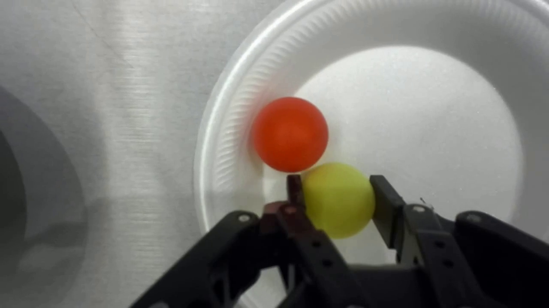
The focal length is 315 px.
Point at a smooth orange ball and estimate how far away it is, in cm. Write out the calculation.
Position in the image: (291, 135)
Edge pixels: (257, 114), (322, 154)
Apparent span = √((322 - 257)² + (154 - 114)²) = 76 px
Physical span ≈ 3.9 cm
Depth = focal length · physical span / apparent span = 315 · 3.9 / 76 = 16.2 cm
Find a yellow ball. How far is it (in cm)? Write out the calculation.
Position in the image: (339, 206)
Edge pixels: (334, 162), (345, 238)
Apparent span = √((345 - 334)² + (238 - 162)²) = 77 px
Physical span ≈ 4.0 cm
Depth = focal length · physical span / apparent span = 315 · 4.0 / 77 = 16.4 cm
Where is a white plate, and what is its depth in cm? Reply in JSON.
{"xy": [218, 140], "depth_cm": 16.3}
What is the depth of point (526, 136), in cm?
18.0
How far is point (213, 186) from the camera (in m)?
0.167
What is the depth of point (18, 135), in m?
0.188
